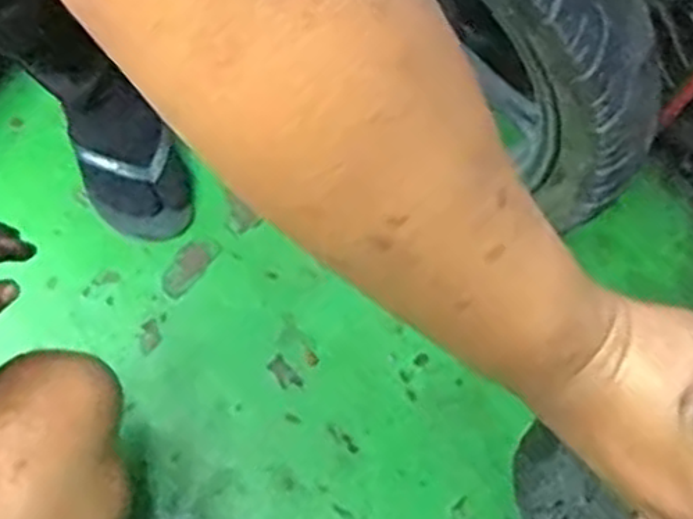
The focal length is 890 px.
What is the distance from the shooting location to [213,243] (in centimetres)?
95.6

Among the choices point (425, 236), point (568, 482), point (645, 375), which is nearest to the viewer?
point (425, 236)

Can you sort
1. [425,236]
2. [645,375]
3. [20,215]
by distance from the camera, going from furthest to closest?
[20,215] > [645,375] > [425,236]

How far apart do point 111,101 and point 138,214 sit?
128 millimetres

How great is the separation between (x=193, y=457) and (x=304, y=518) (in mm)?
123

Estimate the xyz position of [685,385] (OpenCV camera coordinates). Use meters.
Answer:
(0.128, 0.046, 0.358)

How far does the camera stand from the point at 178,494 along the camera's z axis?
89.2 centimetres

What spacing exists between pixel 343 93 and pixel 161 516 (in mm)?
735

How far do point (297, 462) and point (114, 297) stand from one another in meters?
0.25

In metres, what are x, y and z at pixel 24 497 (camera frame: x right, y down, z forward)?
(-0.213, 0.153, 0.593)

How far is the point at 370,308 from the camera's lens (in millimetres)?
967

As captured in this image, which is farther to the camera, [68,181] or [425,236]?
[68,181]

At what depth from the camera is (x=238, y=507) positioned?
35.07 inches

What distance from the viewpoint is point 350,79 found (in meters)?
0.23

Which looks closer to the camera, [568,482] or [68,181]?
[568,482]

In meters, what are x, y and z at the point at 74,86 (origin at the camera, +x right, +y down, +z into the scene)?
(-0.280, -0.178, 0.873)

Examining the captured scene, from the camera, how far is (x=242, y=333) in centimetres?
94.0

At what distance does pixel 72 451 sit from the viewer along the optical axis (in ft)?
2.07

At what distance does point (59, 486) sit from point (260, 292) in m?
0.37

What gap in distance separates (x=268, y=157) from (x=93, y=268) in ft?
2.42

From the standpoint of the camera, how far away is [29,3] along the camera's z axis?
63.3cm

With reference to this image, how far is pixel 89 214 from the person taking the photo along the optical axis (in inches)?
37.90
